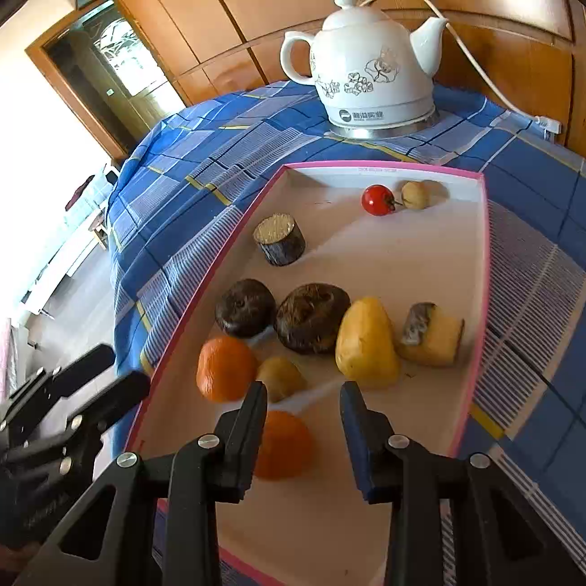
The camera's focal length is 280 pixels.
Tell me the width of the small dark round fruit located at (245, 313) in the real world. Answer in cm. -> 4.2 cm
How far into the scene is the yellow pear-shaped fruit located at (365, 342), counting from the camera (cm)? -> 13.1 cm
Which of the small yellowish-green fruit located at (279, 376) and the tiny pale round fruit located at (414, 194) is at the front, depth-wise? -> the small yellowish-green fruit
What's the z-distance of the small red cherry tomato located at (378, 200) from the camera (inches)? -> 7.6 in
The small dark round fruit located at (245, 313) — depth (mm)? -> 175 mm
